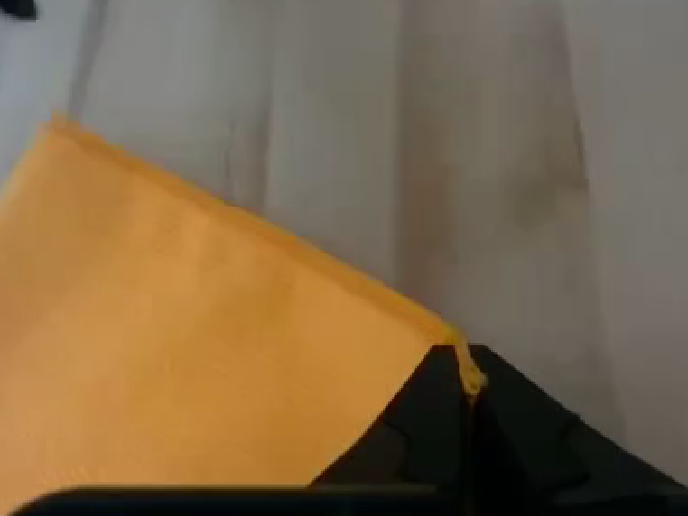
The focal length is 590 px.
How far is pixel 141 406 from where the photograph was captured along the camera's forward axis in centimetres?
17.1

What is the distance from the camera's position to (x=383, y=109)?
0.574 feet

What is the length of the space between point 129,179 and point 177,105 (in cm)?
3.3

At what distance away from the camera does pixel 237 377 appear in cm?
16.0

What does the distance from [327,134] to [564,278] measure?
0.281 ft

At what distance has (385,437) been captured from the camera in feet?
0.225

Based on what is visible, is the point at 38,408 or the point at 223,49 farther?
the point at 223,49

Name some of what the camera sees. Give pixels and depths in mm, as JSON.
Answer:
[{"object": "orange towel", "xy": [159, 363], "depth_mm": 173}]

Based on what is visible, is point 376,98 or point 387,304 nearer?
point 387,304

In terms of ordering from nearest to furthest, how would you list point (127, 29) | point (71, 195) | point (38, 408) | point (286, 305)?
point (286, 305), point (38, 408), point (71, 195), point (127, 29)

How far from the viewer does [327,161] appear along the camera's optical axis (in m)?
0.177

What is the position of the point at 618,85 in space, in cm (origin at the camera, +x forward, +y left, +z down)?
(14.4, -7.0, -4.4)

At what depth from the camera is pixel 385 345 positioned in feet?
0.472

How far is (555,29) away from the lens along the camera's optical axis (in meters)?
0.158

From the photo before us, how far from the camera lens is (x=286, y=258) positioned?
0.547 ft

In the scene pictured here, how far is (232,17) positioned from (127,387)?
136 millimetres

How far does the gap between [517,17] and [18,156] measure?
199 millimetres

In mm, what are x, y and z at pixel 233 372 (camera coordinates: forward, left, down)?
(161, 29, 31)
